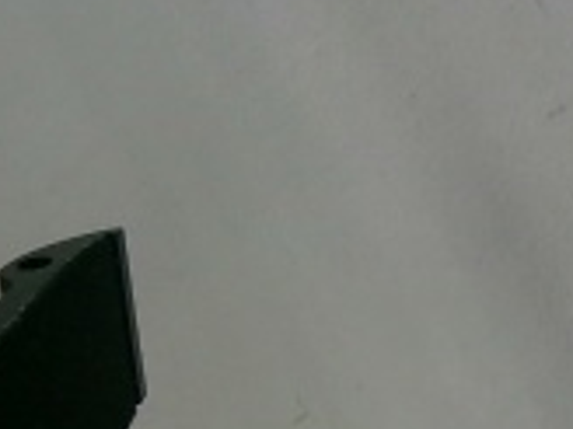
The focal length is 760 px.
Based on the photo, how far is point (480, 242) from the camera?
9.49 inches

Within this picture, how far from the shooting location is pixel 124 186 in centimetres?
27.1

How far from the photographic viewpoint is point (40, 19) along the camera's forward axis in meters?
0.28

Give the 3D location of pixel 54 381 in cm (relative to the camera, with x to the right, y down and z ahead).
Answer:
(-2.4, 1.8, 8.5)

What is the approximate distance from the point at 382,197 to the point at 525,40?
0.07 m

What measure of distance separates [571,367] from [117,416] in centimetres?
17.7

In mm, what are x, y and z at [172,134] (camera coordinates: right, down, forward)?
(-37, -27, 267)

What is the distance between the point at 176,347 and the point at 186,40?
10.4 centimetres

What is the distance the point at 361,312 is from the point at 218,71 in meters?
0.09

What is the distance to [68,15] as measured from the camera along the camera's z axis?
27.6 cm

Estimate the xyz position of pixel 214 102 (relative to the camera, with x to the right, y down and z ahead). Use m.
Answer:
(-0.023, -0.038, 0.263)

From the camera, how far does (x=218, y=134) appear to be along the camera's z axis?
0.26m

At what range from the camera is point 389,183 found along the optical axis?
0.25 m

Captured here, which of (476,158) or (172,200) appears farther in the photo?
(172,200)

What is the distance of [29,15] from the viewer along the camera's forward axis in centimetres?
28.0

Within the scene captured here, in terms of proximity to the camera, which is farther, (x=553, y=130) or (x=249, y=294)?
(x=249, y=294)

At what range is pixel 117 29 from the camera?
272 millimetres

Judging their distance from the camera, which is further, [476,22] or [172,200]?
[172,200]

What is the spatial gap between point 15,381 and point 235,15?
20.1 centimetres

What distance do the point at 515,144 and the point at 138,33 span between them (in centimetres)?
13.3

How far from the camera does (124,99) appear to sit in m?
0.27
